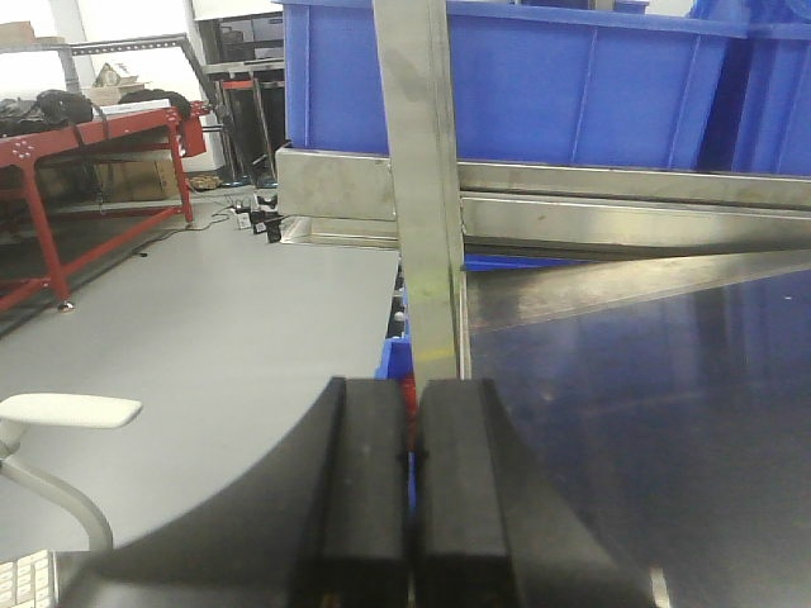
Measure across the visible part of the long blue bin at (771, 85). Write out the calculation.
Actual span ≈ 14.7 cm
Endpoints: (771, 25), (771, 172)
Span in pixels = 172 - 25 = 147 px
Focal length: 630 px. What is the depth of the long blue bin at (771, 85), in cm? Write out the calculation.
Distance = focal length · actual span / span in pixels = 630 · 14.7 / 147 = 63.0 cm
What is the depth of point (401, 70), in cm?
57.4
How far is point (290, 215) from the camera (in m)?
0.742
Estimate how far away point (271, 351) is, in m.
2.323
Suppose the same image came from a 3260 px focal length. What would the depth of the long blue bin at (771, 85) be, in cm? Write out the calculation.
Distance = focal length · actual span / span in pixels = 3260 · 14.7 / 147 = 326.0 cm
